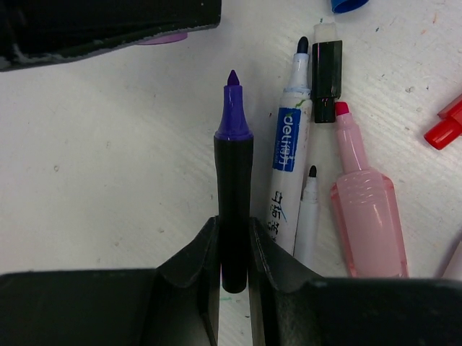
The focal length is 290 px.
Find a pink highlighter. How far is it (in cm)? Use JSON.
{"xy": [363, 196], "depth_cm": 12.1}
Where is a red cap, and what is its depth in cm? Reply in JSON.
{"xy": [448, 129], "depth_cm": 11.1}
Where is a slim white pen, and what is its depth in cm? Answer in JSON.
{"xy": [308, 214], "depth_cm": 13.7}
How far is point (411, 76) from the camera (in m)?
0.12
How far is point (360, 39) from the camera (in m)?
0.12
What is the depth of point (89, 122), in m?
0.17
